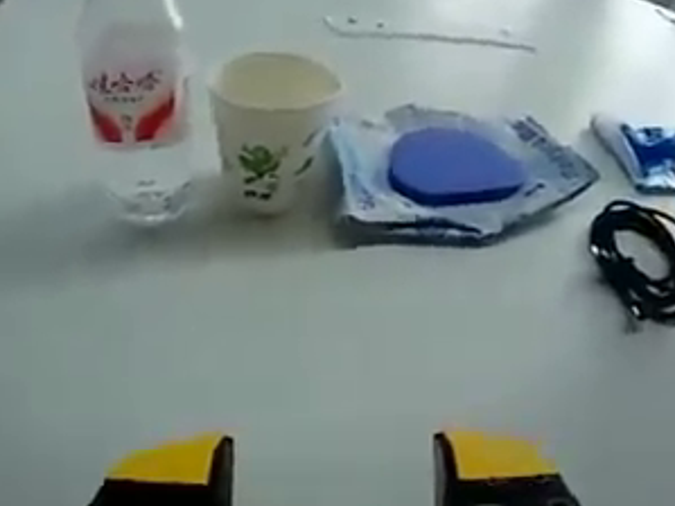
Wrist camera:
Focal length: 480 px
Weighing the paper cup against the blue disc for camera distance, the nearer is the paper cup.
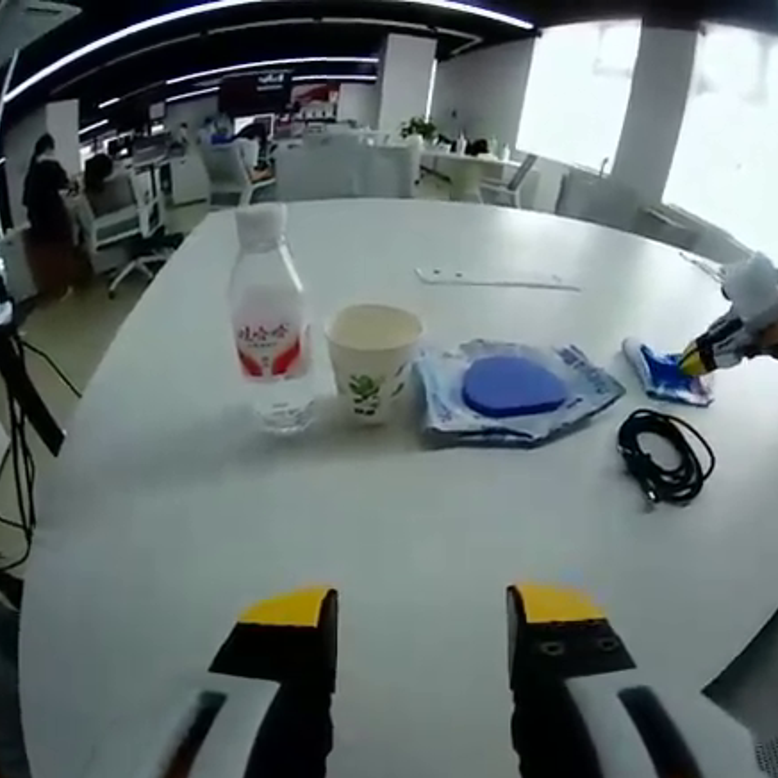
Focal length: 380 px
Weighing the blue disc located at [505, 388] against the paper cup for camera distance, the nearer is the paper cup.
